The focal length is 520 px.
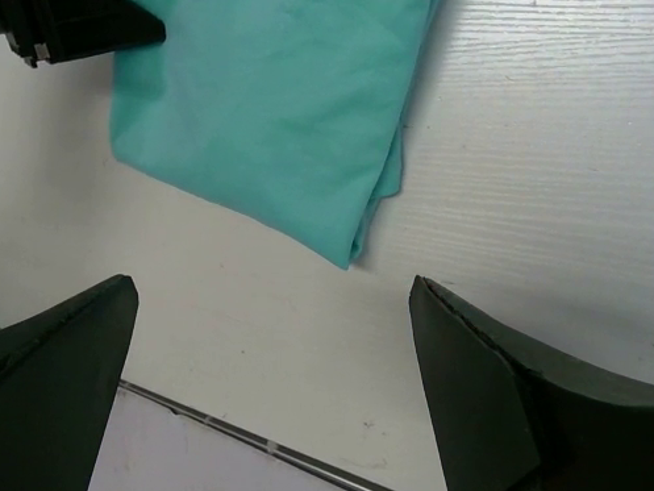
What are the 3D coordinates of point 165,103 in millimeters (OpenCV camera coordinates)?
(-119, -105, 369)

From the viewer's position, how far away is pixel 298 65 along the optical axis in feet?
1.023

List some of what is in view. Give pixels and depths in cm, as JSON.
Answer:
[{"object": "shirt", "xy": [269, 66], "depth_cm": 32.1}, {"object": "metal rail", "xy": [267, 445], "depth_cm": 40.7}]

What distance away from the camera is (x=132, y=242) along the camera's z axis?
1.418 ft

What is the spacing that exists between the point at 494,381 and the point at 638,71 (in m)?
0.225

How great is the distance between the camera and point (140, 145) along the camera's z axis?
1.261 feet

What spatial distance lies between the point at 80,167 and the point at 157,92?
0.126 meters

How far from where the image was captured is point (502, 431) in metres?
0.090

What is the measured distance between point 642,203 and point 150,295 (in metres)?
0.358

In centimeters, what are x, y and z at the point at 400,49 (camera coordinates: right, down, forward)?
(4.0, -10.8, 28.4)

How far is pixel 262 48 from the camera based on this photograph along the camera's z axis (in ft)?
1.050

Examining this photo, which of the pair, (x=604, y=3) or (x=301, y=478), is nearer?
(x=604, y=3)

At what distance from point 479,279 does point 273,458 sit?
0.219 metres

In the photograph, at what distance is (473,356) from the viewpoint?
0.103 meters

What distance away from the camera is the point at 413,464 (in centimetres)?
35.1

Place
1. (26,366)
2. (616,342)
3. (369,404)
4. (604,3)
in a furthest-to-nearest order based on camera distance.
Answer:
(369,404)
(616,342)
(604,3)
(26,366)

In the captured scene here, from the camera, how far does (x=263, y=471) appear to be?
411 mm

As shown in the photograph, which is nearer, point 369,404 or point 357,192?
point 357,192
